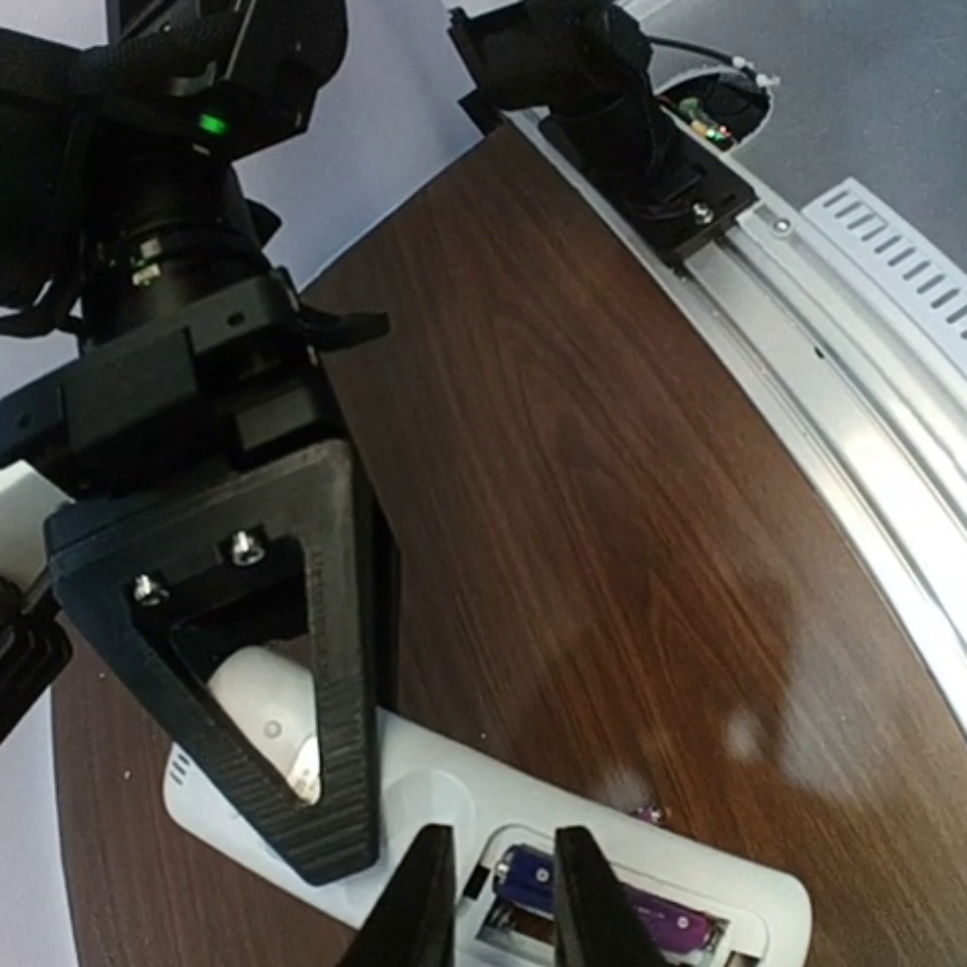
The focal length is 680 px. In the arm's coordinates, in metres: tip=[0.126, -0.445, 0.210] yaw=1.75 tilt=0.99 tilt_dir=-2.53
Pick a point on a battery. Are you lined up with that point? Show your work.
Battery: pixel (524, 878)
Spot straight below the gripper: (764, 808)
Error right in the picture: about -0.009 m
Error up in the picture: about -0.006 m
Picture right, in the arm's axes = (cos(yaw), sin(yaw)) = (cos(1.75), sin(1.75)) = (-0.178, 0.984)
Picture up, in the arm's axes = (-sin(yaw), cos(yaw)) = (-0.984, -0.178)
Move = error right * picture right + error up * picture up = -0.009 * (-0.178, 0.984) + (-0.006) * (-0.984, -0.178) = (0.008, -0.008) m
New position = tip + move = (0.126, -0.445) + (0.008, -0.008) = (0.134, -0.453) m
Distance to move = sqrt(0.008^2 + (-0.008)^2) = 0.011 m
Lined up (within 0.02 m)? 0.011 < 0.02, so yes
